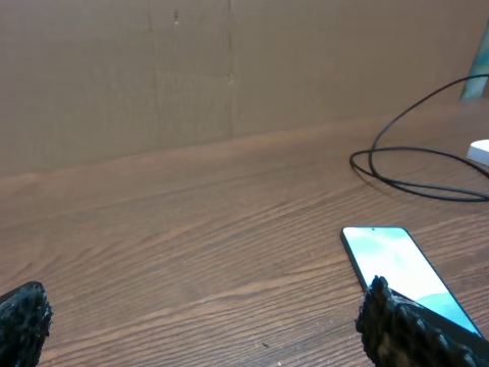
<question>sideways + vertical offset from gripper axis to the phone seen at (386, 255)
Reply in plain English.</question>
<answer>The gripper should go 0.185 m right and 0.148 m down.</answer>
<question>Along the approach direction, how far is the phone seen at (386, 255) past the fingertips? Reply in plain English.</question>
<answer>The phone seen at (386, 255) is 0.210 m ahead.</answer>
